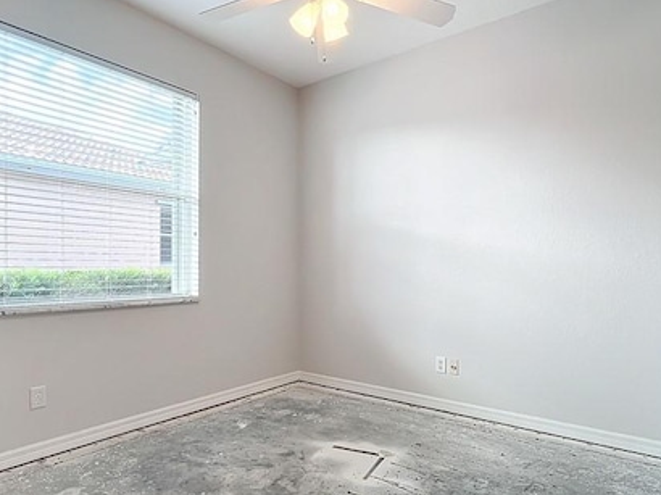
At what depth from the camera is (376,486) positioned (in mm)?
2139

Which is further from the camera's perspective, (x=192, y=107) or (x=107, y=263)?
(x=192, y=107)

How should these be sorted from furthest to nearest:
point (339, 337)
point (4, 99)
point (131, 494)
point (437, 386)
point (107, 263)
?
point (339, 337) > point (437, 386) > point (107, 263) > point (4, 99) > point (131, 494)

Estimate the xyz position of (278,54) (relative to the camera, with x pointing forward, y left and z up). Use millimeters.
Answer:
(3683, 398, 1454)

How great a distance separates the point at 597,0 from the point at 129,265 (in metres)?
3.25

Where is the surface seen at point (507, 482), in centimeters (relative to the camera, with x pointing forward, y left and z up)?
(218, -86, -115)

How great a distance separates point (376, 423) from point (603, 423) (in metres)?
1.37

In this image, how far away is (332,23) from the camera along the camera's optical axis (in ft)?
6.95

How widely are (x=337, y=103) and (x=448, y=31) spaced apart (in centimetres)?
108

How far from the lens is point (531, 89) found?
10.1 feet

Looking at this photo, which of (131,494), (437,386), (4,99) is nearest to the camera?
(131,494)

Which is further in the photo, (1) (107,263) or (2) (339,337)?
(2) (339,337)

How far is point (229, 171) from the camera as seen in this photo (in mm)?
3658

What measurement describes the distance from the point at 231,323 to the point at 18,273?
5.01 feet

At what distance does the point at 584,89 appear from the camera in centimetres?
287

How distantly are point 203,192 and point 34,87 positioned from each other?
1189mm

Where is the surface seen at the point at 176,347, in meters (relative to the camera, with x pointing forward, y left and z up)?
(3.20, 1.07, -0.70)

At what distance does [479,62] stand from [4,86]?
9.31 feet

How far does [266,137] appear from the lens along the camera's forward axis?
401cm

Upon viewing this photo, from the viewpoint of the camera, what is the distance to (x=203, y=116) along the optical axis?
3.47m

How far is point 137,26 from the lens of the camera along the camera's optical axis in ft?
10.1

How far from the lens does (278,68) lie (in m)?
3.94
